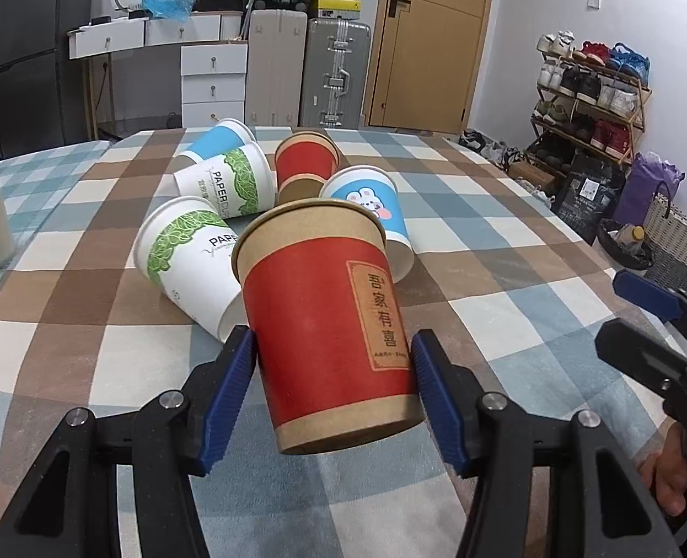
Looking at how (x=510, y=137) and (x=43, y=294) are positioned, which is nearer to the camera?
(x=43, y=294)

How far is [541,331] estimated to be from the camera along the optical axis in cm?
25.7

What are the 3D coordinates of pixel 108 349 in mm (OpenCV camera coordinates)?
(-159, 52, 188)

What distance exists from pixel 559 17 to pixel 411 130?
157.0 cm

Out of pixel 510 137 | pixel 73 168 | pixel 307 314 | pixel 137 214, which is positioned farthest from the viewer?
pixel 510 137

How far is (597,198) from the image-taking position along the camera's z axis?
126.5 cm

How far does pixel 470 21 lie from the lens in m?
2.05

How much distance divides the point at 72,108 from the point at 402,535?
7.440ft

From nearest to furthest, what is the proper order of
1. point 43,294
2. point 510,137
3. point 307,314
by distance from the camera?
point 307,314, point 43,294, point 510,137

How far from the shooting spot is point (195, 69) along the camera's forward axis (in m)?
1.38

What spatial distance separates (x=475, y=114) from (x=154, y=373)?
122.63 inches

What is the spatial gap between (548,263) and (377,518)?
12.91 inches

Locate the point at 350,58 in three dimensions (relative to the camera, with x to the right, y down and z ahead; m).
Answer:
(0.046, -1.179, 1.549)

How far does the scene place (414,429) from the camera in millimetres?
187

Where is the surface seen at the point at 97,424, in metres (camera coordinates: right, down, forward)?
(-0.064, 0.040, 0.066)

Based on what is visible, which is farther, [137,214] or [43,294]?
[137,214]

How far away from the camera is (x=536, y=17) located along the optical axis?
5.415 feet

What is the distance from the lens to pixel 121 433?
2.60 inches

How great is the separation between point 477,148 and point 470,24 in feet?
3.67

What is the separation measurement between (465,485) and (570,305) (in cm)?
22.4

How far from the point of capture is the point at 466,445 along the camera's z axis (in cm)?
6.9

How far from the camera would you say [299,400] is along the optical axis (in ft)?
0.32

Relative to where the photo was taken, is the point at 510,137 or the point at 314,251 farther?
the point at 510,137
